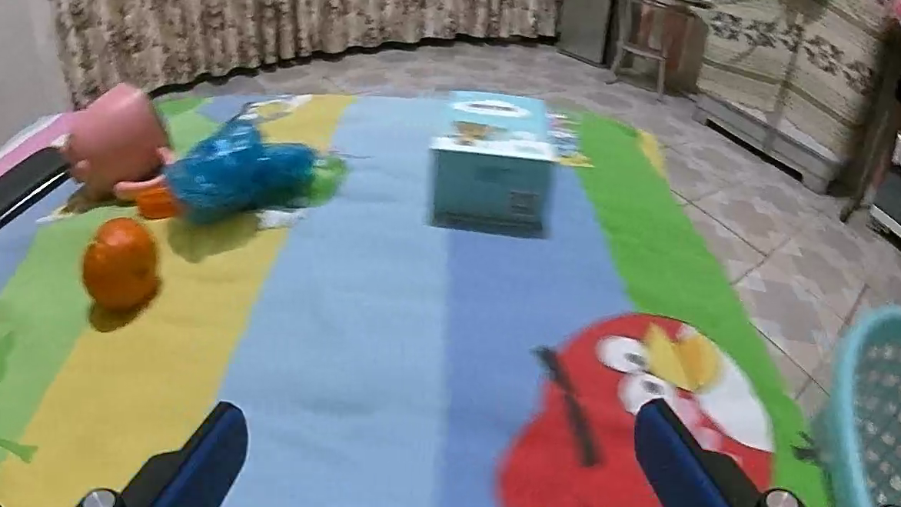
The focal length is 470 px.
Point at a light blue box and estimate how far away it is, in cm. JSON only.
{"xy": [494, 156], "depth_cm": 25.9}
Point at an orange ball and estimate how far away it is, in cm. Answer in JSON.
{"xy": [122, 257], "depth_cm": 19.9}
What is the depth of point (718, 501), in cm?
6.4
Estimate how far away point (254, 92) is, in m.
1.886
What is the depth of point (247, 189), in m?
0.263
